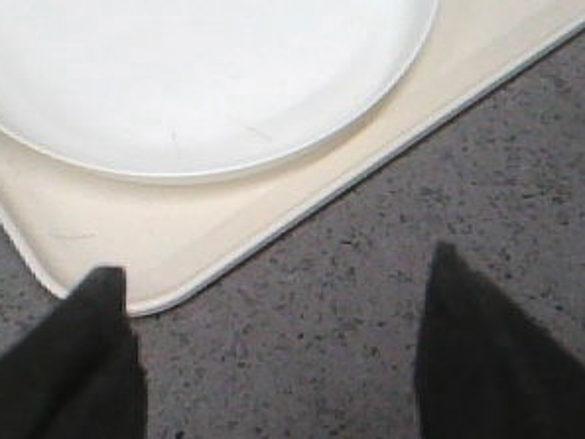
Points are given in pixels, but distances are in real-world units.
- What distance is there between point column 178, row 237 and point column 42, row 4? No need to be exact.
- 4 inches
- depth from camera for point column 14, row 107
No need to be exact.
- 13 inches
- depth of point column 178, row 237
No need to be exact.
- 12 inches
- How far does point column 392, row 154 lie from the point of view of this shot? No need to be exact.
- 13 inches
